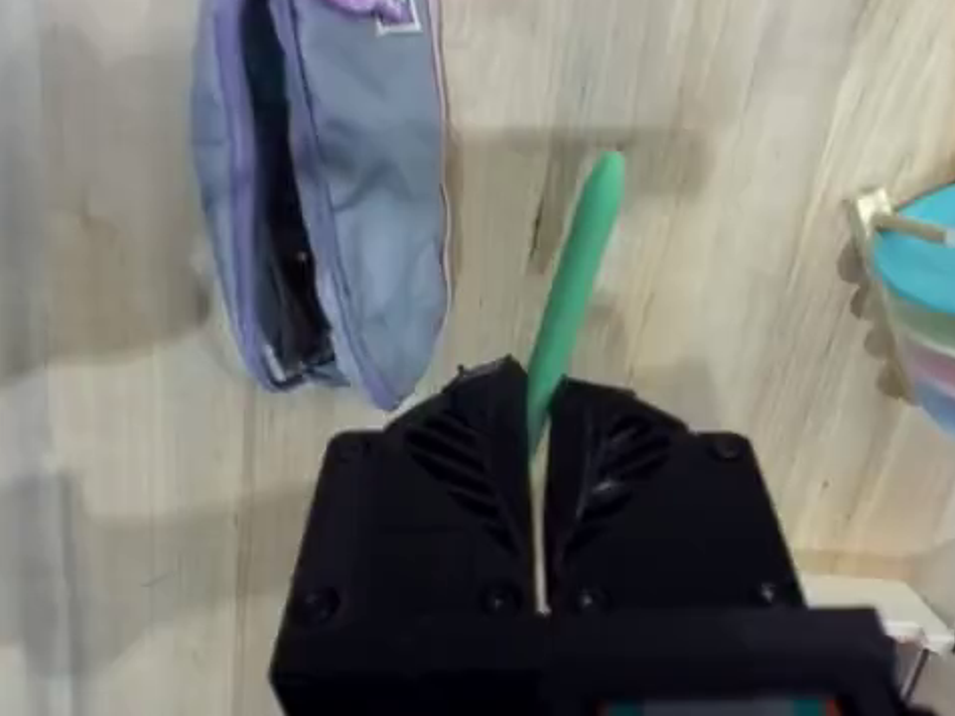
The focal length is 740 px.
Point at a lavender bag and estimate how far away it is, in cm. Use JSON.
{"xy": [317, 182], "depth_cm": 26.6}
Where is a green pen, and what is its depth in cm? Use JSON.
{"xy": [569, 293], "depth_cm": 19.2}
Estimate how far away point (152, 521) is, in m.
0.396
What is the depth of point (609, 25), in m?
0.340
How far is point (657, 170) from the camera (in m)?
0.364
